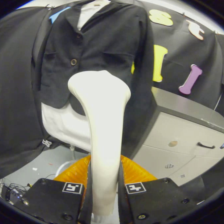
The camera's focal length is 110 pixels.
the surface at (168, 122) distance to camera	280 mm.
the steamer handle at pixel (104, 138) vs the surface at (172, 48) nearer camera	The steamer handle at pixel (104, 138).
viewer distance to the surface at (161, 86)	735 mm.
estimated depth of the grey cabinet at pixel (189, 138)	284 mm.
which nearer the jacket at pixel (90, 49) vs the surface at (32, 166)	The jacket at pixel (90, 49).
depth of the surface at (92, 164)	109 mm.
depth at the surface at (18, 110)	742 mm.
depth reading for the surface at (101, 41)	266 mm.
